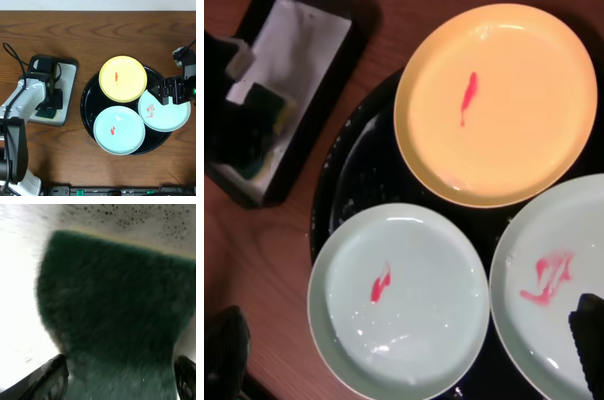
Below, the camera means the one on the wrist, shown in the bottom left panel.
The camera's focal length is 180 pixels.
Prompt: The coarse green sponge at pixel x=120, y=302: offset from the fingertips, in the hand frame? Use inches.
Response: right 0.0 inches, up 1.4 inches, forward 0.2 inches

